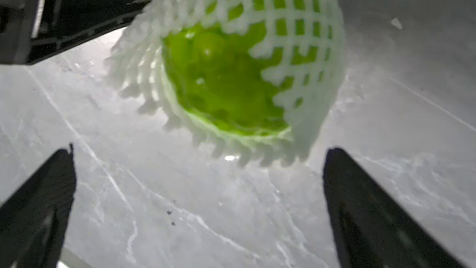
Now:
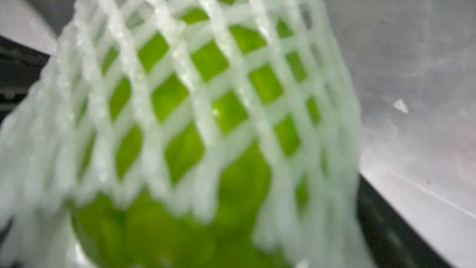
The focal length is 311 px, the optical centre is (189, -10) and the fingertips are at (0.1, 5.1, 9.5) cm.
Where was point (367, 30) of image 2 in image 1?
out of view
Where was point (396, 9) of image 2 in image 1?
out of view
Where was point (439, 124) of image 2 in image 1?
[429, 40]
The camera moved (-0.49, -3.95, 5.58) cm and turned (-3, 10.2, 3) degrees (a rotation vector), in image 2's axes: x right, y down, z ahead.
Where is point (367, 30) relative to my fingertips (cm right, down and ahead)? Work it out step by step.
Same point in image 1: out of view, so can't triangulate
Depth ≈ 11.4 cm
Right of the camera = (x - centre x) * depth / focal length = (367 - 189) * 11.4 / 311 = 6.5 cm
Down from the camera = (y - centre y) * depth / focal length = (30 - (-10)) * 11.4 / 311 = 1.5 cm
From the fingertips = (right, down, depth) - fingertips = (6.5, 1.5, 11.4) - (0.1, 5.1, 9.5) = (6.4, -3.6, 1.9) cm
Between the fingers? no
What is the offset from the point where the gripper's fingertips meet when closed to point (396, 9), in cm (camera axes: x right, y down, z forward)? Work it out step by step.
Same point in image 1: out of view, so can't triangulate
Depth ≈ 11.2 cm
Right of the camera = (x - centre x) * depth / focal length = (396 - 189) * 11.2 / 311 = 7.5 cm
Down from the camera = (y - centre y) * depth / focal length = (9 - (-10)) * 11.2 / 311 = 0.7 cm
From the fingertips = (right, down, depth) - fingertips = (7.5, 0.7, 11.2) - (0.1, 5.1, 9.5) = (7.4, -4.4, 1.7) cm
Between the fingers? no
